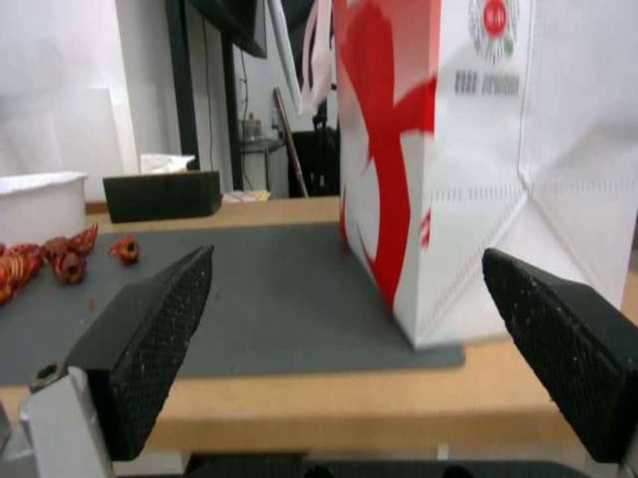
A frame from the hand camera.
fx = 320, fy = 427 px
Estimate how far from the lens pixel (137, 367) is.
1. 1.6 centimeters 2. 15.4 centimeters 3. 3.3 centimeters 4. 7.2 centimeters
4. 7.2 centimeters

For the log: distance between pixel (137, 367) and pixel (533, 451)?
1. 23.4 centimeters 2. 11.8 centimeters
1. 23.4 centimeters

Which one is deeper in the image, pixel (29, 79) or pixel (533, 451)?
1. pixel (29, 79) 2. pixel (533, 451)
1. pixel (29, 79)

